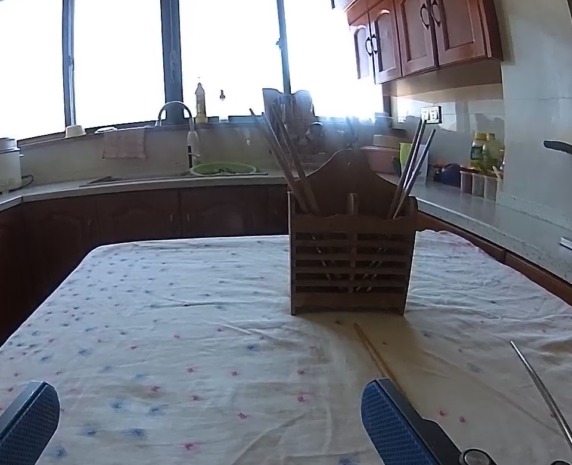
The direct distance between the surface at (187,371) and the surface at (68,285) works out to 30.2 cm.
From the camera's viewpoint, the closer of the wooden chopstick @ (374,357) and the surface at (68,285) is the wooden chopstick @ (374,357).
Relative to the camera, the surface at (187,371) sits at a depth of 29.7 cm.
